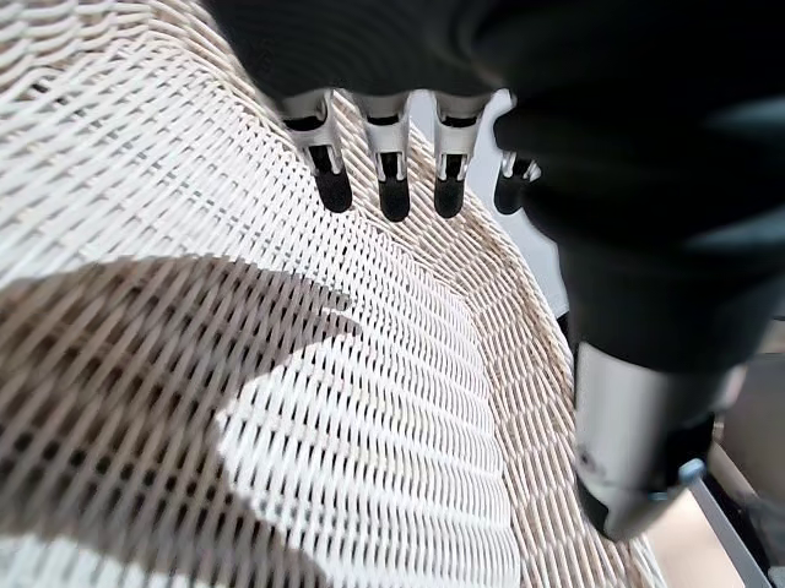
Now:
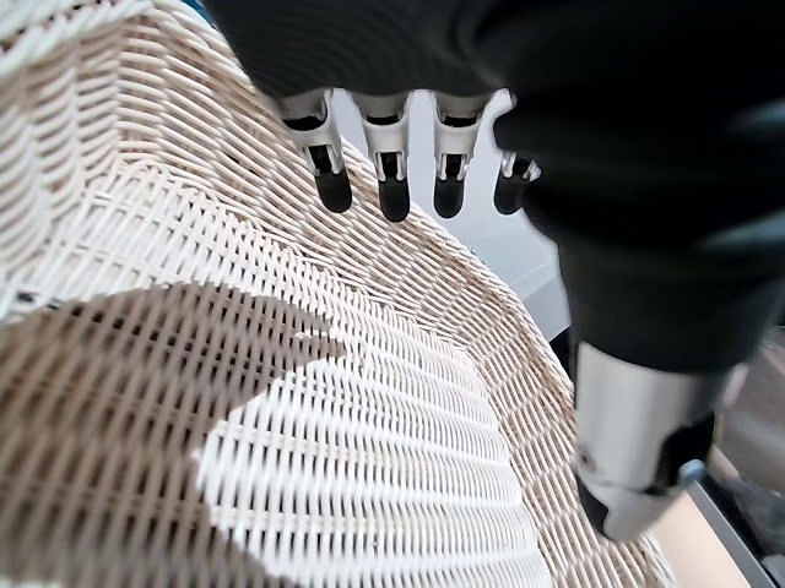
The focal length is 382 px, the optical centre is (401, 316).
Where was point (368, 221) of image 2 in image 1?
hidden
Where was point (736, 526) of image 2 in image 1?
[745, 539]
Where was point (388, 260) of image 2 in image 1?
hidden
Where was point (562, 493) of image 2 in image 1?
[536, 433]
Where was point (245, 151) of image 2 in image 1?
hidden
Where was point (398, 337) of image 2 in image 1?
[389, 261]
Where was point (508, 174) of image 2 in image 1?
on the gripper
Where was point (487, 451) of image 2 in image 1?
[464, 382]
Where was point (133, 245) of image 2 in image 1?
[143, 95]
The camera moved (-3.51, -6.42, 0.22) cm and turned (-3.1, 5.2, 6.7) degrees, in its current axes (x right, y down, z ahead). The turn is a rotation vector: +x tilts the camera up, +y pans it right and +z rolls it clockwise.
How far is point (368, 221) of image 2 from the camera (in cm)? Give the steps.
In image 1: hidden, so can't triangulate
Estimated depth ≈ 23.5 cm
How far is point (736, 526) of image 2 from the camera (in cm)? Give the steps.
In image 1: (745, 539)
Lens distortion: small
With the camera's turn undone = (745, 539) rotated by (3.1, -5.2, -6.7) degrees = (699, 462)
Parallax in y = 462 − 526 = -64 px
Pixels from centre = 462 − 316 = 146 px
Depth = (focal length × move down − pixels from centre × move ahead) / parallax = (382 × (-6.42) − 146 × 0.22) / (-64) = (-2452.44 − 32.12) / (-64) = -2484.56 / (-64) = 38.8 cm
